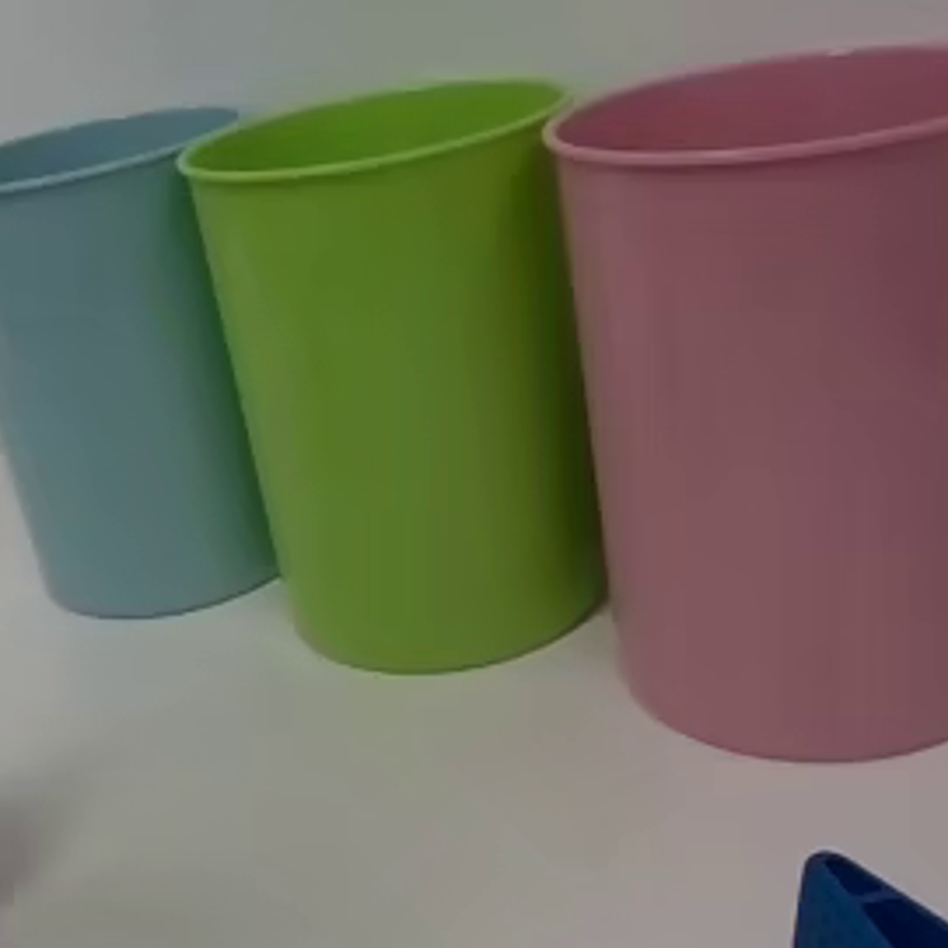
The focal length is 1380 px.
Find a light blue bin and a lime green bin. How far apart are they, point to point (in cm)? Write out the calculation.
Light blue bin: at (106, 362), depth ≈ 62.8 cm
Lime green bin: at (411, 376), depth ≈ 53.4 cm
Gap across the image ≈ 13.0 cm
Depth gap = 62.8 − 53.4 = 9.4 cm
Total distance = √(gap across the image² + depth gap²) = √(13.0² + 9.4²) = 16.0 cm
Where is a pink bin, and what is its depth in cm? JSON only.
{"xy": [823, 397], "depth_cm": 43.0}
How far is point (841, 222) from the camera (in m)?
0.404
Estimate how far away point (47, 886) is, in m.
0.509
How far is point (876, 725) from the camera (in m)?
0.477
